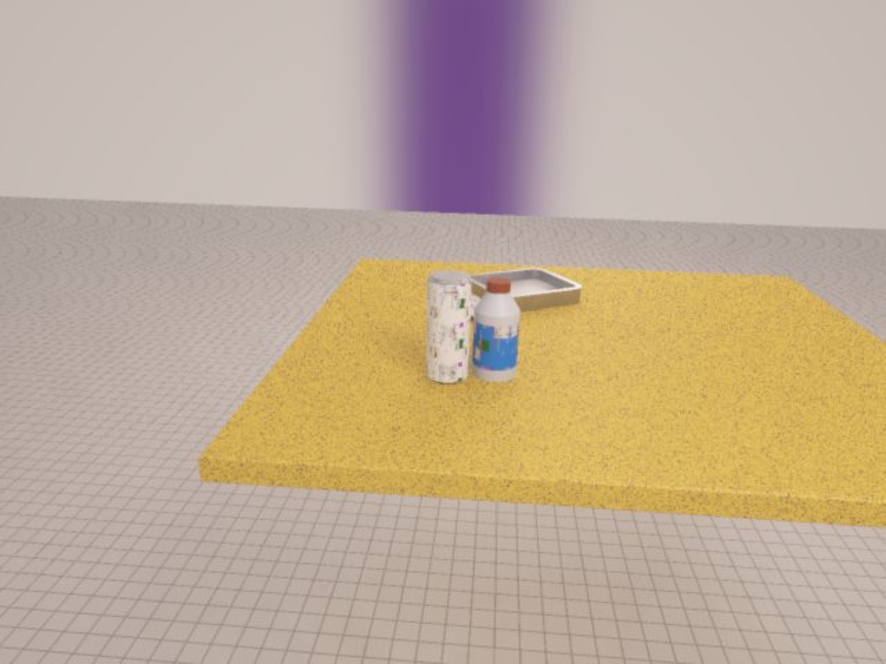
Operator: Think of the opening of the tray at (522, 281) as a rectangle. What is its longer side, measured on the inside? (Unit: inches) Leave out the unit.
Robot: 6
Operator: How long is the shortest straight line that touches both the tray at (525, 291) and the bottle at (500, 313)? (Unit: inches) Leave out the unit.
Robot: 8
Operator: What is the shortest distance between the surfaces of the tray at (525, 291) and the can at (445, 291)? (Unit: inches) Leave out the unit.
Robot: 10
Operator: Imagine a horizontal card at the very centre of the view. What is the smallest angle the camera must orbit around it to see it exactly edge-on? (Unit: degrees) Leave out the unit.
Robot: 20
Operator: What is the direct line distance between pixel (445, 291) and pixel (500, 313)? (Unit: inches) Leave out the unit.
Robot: 3
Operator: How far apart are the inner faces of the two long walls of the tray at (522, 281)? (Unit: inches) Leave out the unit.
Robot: 5
